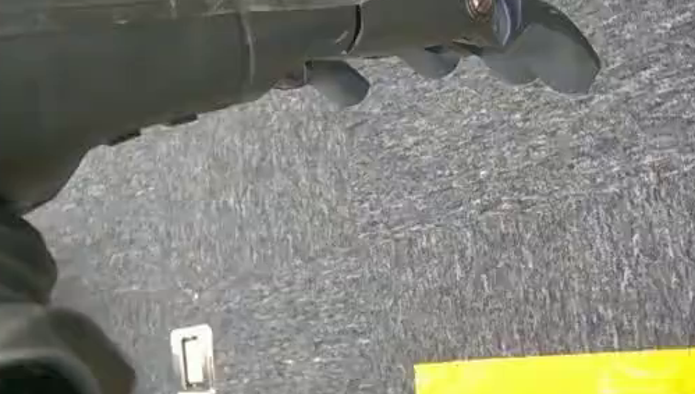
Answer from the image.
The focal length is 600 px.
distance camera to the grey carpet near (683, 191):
53.8 cm
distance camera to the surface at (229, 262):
102.7 cm
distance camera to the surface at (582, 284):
60.0 cm
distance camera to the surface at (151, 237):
118.8 cm
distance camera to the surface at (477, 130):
70.9 cm
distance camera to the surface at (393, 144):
79.8 cm
